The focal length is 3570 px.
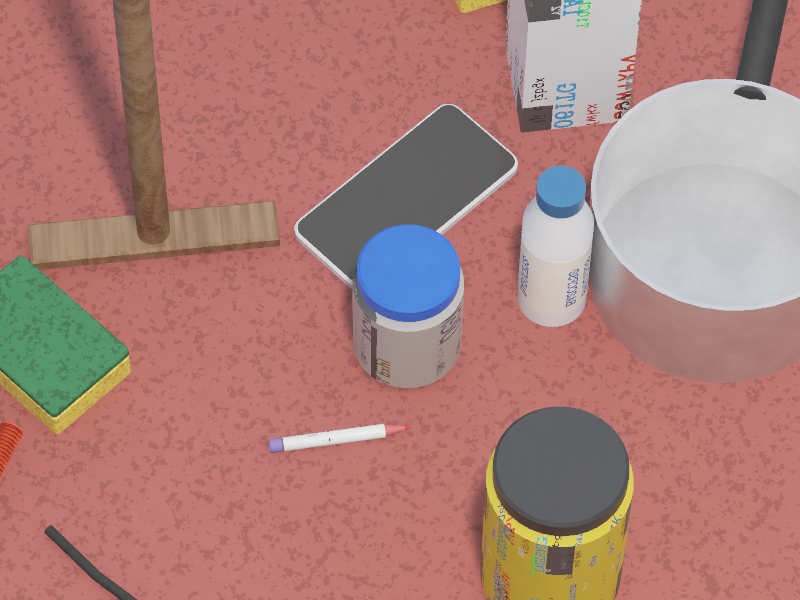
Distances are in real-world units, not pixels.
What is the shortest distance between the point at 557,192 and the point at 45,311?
335 mm

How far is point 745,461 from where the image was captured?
222.3cm

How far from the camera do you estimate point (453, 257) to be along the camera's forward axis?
2.184m

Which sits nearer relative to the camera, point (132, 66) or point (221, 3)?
point (132, 66)

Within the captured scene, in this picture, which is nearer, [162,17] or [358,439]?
[358,439]

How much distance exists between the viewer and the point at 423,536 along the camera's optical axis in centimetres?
219.5

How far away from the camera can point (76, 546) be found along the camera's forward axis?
2.190 metres

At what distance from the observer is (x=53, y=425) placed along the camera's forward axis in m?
2.218

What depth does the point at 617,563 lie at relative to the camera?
2.117 m

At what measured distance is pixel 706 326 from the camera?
7.183ft

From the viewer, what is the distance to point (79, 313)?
2.241m

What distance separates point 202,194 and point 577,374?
0.902 ft

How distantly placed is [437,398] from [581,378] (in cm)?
9.2

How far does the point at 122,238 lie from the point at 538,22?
0.989ft

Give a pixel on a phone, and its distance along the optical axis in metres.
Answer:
[408, 188], 2.314 metres

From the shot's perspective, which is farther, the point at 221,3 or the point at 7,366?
the point at 221,3

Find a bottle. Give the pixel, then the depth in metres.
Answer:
(555,249), 2.191 metres

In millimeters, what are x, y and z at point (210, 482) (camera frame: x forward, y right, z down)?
(2213, -118, 113)

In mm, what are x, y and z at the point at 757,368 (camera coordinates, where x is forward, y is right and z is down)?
(2241, 225, 43)
